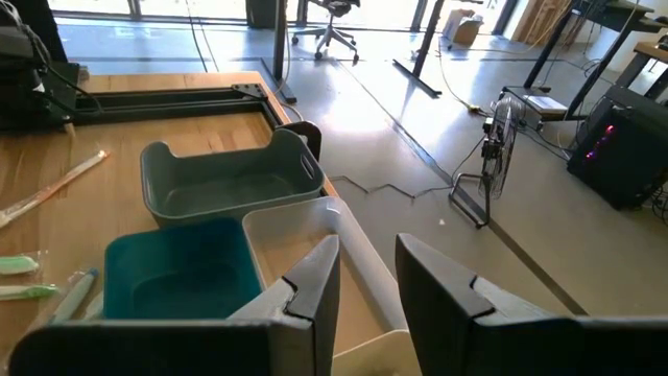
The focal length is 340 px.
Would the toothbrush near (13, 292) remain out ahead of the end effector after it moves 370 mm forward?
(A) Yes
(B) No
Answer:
(B)
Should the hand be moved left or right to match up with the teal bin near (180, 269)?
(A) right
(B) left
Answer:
(B)
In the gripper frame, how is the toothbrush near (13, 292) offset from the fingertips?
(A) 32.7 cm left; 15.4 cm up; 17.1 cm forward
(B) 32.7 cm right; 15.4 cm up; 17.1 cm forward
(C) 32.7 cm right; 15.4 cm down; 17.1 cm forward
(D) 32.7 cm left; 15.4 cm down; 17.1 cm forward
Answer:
(D)
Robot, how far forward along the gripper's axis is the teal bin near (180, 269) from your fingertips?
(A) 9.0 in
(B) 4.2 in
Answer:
(A)
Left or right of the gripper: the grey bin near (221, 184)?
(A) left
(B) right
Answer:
(A)
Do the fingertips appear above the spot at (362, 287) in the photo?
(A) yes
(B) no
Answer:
(A)
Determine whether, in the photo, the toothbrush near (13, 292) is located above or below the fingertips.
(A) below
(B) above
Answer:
(A)
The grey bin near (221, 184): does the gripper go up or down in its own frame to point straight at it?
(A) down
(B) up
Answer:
(A)
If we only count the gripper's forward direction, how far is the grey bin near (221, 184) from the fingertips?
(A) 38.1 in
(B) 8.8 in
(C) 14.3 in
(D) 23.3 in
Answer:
(C)
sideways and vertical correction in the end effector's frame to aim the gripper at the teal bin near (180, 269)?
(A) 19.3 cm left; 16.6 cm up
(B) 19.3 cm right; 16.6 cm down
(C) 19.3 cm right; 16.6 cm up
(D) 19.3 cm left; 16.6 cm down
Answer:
(D)
